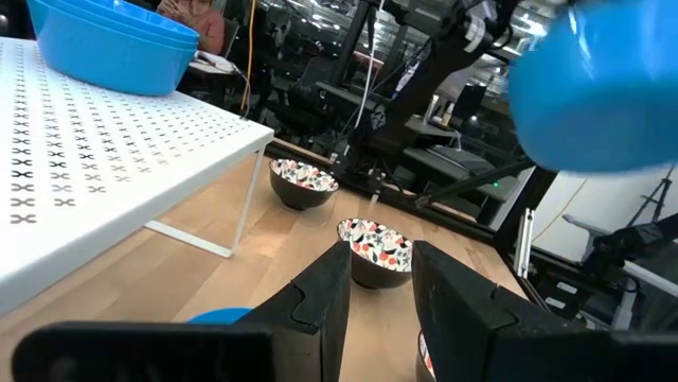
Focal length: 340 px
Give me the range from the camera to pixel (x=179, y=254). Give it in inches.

About 14.4 inches.

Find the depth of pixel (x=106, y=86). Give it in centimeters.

25.2 centimeters or so.

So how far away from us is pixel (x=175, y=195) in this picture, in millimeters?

I'd say 177 millimeters.

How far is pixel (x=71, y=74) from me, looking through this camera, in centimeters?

I'd estimate 24.5 centimeters.

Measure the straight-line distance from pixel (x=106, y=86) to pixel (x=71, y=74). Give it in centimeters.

About 2.3 centimeters, straight-line.

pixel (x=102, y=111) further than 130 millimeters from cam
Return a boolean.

True

